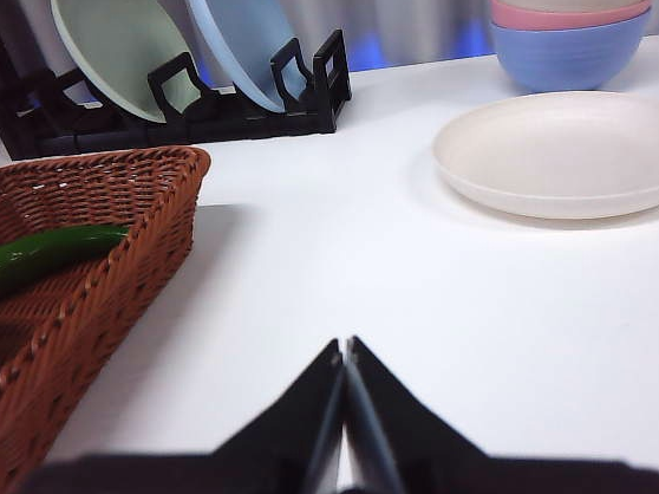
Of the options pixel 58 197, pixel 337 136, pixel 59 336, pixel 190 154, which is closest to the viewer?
pixel 59 336

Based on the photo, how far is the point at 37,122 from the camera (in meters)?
0.67

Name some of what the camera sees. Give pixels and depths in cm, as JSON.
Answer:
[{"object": "basket", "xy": [112, 274], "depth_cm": 27.4}, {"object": "green cucumber", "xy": [36, 260], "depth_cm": 35.9}]

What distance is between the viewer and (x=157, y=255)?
0.34 meters

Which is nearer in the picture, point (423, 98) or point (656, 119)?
point (656, 119)

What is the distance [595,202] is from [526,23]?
0.787 ft

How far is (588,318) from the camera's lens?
275 mm

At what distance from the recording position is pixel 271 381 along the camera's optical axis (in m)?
0.28

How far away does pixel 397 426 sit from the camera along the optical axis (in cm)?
8.6

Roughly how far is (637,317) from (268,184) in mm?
318

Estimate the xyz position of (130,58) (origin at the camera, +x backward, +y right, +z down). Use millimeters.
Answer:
(-625, -229, -217)

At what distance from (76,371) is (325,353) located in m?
0.20

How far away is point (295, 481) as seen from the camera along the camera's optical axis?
0.07m

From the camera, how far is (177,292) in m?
0.36

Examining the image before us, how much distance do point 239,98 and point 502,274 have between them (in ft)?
1.47

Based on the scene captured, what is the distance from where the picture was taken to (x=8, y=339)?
1.064 ft

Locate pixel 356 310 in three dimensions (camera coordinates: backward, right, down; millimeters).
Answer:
(-315, 16, 38)

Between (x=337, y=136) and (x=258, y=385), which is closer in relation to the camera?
(x=258, y=385)
